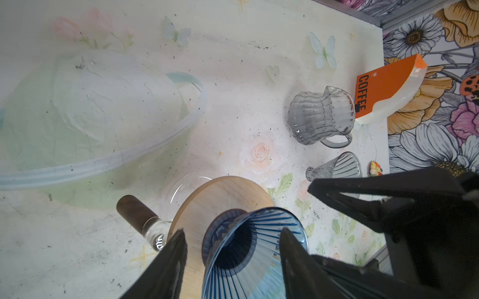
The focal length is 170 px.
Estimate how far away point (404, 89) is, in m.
0.398
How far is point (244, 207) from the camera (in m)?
0.173
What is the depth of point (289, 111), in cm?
35.2
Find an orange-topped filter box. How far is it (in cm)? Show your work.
Position in the image: (388, 86)
Opposite edges: (381, 67), (397, 109)
Apparent size = sqrt((397 - 381)^2 + (109 - 67)^2) = 45 px
Physical size: about 11.2 cm
Depth = focal length * physical size / apparent size = 170 * 11.2 / 45 = 42.3 cm
